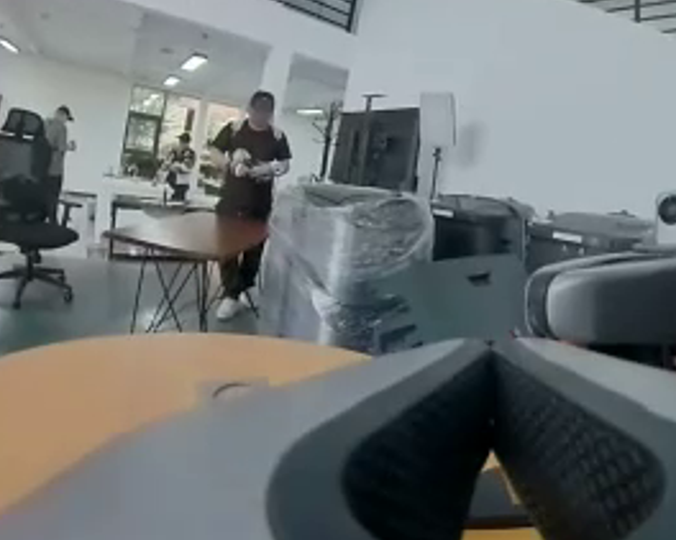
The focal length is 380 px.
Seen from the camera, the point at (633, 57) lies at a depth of 2.21 m.
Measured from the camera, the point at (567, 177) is 2.97 m away.
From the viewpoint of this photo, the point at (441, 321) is 1.45 m away.
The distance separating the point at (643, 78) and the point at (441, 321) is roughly 2.76 m.
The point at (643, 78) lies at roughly 2.18 m from the camera.
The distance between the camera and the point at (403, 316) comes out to 2.26 m.
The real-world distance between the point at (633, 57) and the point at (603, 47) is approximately 0.33 m.
